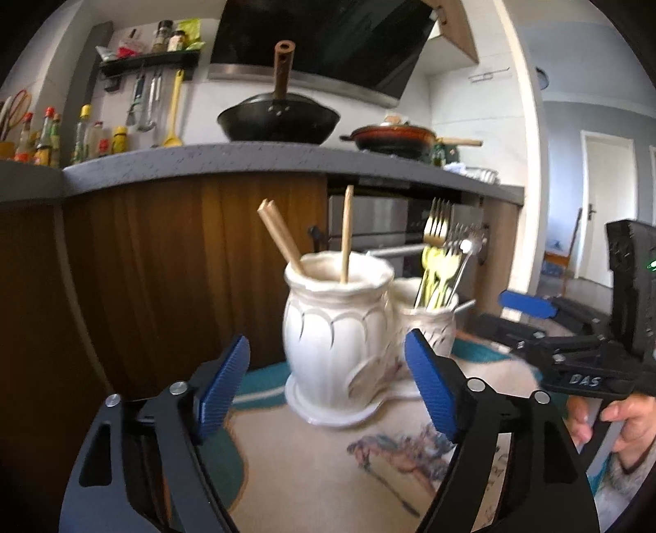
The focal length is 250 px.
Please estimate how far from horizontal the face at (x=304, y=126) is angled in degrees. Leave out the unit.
48
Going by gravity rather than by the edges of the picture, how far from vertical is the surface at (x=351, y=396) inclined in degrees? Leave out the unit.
10
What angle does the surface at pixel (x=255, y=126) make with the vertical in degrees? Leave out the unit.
42
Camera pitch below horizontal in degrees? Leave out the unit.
19
